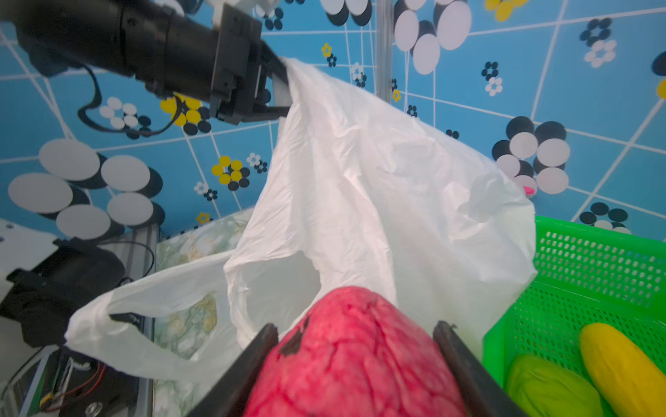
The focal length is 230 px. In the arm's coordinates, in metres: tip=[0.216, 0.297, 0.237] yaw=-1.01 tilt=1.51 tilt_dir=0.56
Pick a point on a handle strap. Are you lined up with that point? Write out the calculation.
Handle strap: at (144, 289)
Going straight down, the gripper lands at: (348, 335)
Gap right in the picture ≈ -0.141 m
Gap up in the picture ≈ 0.054 m
Picture right, in the arm's axes = (cos(yaw), sin(yaw)) = (cos(-1.01), sin(-1.01)) = (0.532, -0.847)
Picture up, in the arm's axes = (-sin(yaw), cos(yaw)) = (0.847, 0.532)
Move = gap right × picture right + gap up × picture up = -0.141 × (0.532, -0.847) + 0.054 × (0.847, 0.532) = (-0.029, 0.148) m
Goal = tip + move = (0.216, 0.297) + (-0.029, 0.148) = (0.187, 0.445) m
Distance to move = √((-0.029)² + 0.148²) = 0.151 m
Lined up (within 0.02 m)? 0.151 ≥ 0.02, so no
